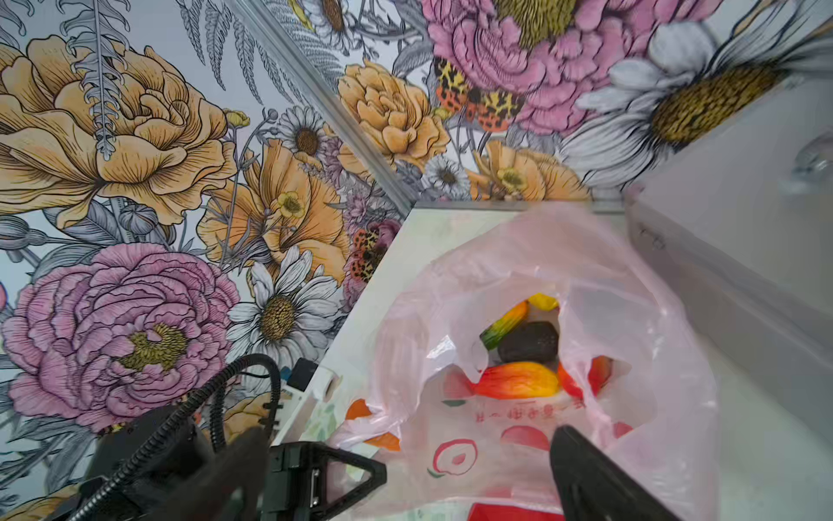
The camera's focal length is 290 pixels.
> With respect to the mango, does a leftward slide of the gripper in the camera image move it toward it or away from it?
away from it
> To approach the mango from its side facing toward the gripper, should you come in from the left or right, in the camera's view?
left
